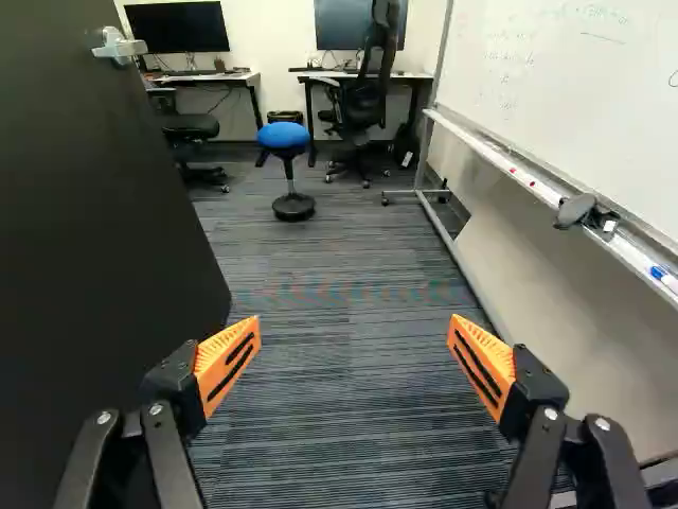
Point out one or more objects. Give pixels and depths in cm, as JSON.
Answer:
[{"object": "striped carpet", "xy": [350, 403], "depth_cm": 91.9}, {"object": "blue stool", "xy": [284, 137], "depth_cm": 147.7}, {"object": "black chair", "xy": [366, 101], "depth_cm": 198.4}]

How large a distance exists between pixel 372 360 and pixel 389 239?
87.6 cm

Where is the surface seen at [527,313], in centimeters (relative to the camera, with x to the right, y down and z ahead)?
(73.2, 19.6, 102.5)

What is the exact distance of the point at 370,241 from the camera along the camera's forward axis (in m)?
1.667

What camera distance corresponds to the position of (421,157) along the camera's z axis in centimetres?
184.1

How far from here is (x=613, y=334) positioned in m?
0.704

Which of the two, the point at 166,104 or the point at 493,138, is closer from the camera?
the point at 493,138

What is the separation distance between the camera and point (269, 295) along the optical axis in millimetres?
1307

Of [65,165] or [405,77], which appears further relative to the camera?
[405,77]

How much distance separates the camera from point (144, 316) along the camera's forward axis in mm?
623

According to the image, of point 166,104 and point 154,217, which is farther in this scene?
point 166,104

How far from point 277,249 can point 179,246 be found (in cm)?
80.4

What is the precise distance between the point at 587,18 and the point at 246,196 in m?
2.120

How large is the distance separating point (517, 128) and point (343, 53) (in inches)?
88.83

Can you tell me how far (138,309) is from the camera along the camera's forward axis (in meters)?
0.602

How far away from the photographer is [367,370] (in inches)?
39.82

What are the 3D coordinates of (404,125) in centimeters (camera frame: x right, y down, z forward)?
(62.0, -156.8, 281.0)

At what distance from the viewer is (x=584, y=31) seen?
0.609m
